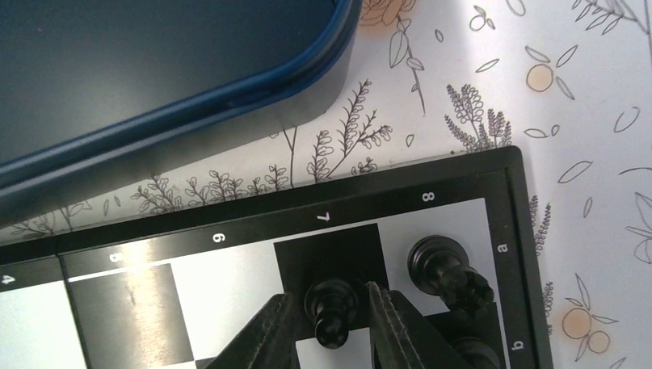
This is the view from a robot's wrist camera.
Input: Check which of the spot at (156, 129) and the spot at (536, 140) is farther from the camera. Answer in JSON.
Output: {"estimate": "spot at (536, 140)"}
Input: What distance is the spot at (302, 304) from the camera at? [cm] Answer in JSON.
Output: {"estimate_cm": 10.5}
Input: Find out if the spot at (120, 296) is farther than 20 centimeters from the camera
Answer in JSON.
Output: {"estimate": false}
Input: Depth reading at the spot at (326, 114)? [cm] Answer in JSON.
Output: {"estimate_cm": 11.7}
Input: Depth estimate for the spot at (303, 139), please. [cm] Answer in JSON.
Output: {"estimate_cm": 11.8}
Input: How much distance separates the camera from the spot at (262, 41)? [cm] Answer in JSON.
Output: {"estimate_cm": 11.4}
